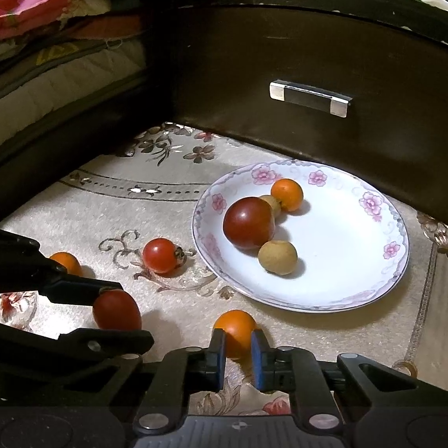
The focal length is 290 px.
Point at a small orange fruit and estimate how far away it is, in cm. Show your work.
Pixel: (286, 190)
Opposite edges: (277, 180), (299, 207)
Size in pixels = √((299 - 277)² + (207 - 180)²) = 35 px
Physical size ≈ 3.2 cm
Distance = focal length × physical size / size in pixels = 290 × 3.2 / 35 = 26.5 cm
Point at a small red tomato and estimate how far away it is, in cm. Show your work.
Pixel: (161, 255)
Opposite edges: (145, 245), (177, 266)
Size in pixels = √((177 - 145)² + (266 - 245)²) = 38 px
Physical size ≈ 3.1 cm
Distance = focal length × physical size / size in pixels = 290 × 3.1 / 38 = 23.7 cm
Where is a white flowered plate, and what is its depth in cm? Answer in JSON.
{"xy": [347, 232], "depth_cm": 25.0}
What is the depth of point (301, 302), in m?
0.199
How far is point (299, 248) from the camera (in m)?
0.241
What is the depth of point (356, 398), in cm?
6.7
